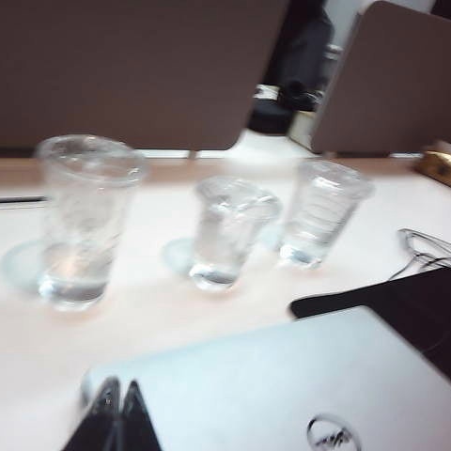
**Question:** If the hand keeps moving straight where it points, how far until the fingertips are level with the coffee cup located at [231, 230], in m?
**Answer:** To be level with the coffee cup located at [231, 230], the gripper must still advance 0.325 m.

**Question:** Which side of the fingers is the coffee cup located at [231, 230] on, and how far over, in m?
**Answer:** Lining my fingers up with the coffee cup located at [231, 230] takes a sideways move of 0.076 m right.

